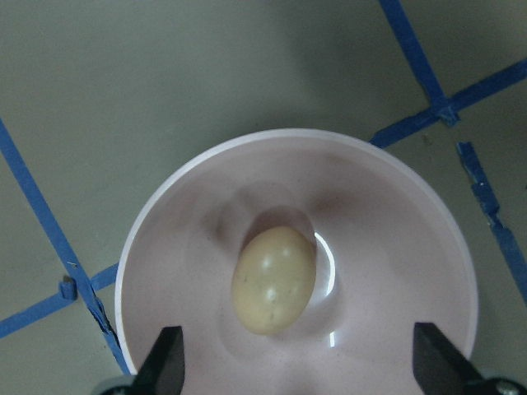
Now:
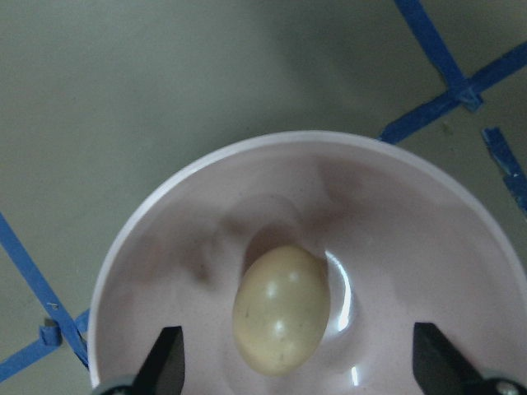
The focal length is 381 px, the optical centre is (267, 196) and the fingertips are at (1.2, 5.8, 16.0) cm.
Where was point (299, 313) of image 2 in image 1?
[289, 281]
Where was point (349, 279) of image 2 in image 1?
[333, 260]
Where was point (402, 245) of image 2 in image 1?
[379, 233]
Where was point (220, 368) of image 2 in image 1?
[216, 328]
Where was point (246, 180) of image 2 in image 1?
[254, 166]
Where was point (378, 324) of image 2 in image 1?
[354, 301]
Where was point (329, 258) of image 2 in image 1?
[318, 240]
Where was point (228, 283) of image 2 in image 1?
[230, 255]
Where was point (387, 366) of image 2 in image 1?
[359, 337]
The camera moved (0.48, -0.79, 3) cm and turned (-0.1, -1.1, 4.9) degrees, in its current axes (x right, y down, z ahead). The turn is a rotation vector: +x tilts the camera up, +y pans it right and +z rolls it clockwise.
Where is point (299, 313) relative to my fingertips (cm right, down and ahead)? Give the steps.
Same point in image 1: (289, 281)
Lens distortion: small
Corrected for the turn = (289, 281) rotated by (0.1, 1.1, -4.9) degrees = (303, 278)
Disparity in y = 278 - 313 = -35 px
Pixels from centre = 278 - 196 = 82 px
Depth = (focal length * move down - pixels from centre * move ahead) / disparity = (381 * (-0.79) - 82 * 3) / (-35) = (-300.99 - 246) / (-35) = -546.99 / (-35) = 15.6 cm
Right of the camera = (x - centre x) * depth / focal length = (299 - 267) * 15.6 / 381 = 1.3 cm
Down from the camera = (y - centre y) * depth / focal length = (313 - 196) * 15.6 / 381 = 4.8 cm
From the fingertips = (right, down, depth) - fingertips = (1.3, 4.8, 15.6) - (1.2, 5.8, 16.0) = (0.1, -1.0, -0.4) cm
Between the fingers? maybe
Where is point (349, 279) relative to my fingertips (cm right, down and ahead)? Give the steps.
Same point in image 1: (333, 260)
Lens distortion: small
Corrected for the turn = (333, 260) rotated by (0.1, 1.1, -4.9) degrees = (346, 253)
Disparity in y = 253 - 279 = -26 px
Pixels from centre = 253 - 196 = 57 px
Depth = (focal length * move down - pixels from centre * move ahead) / disparity = (381 * (-0.79) - 57 * 3) / (-26) = (-300.99 - 171) / (-26) = -471.99 / (-26) = 18.2 cm
Right of the camera = (x - centre x) * depth / focal length = (349 - 267) * 18.2 / 381 = 3.9 cm
Down from the camera = (y - centre y) * depth / focal length = (279 - 196) * 18.2 / 381 = 4.0 cm
From the fingertips = (right, down, depth) - fingertips = (3.9, 4.0, 18.2) - (1.2, 5.8, 16.0) = (2.7, -1.8, 2.2) cm
Between the fingers? no
